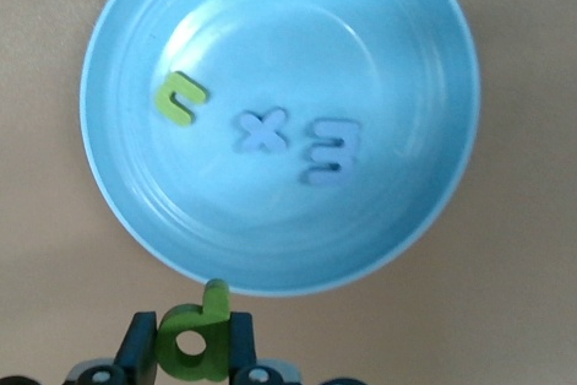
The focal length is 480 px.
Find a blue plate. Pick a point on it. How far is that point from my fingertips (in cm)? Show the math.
Where the fingertips would meet: at (190, 357), depth ≈ 16.4 cm
Blue plate: at (281, 81), depth ≈ 25.5 cm
Forward = object depth - fingertip depth = 25.5 - 16.4 = 9.1 cm
Right of the fingertips ≈ 4.3 cm
Down from the fingertips ≈ -11.4 cm
Total distance = √(forward² + right² + down²) = √(9.1² + 4.3² + (-11.4)²) = 15.2 cm
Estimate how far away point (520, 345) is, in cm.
30.3
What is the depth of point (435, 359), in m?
0.308
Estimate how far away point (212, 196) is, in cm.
27.5
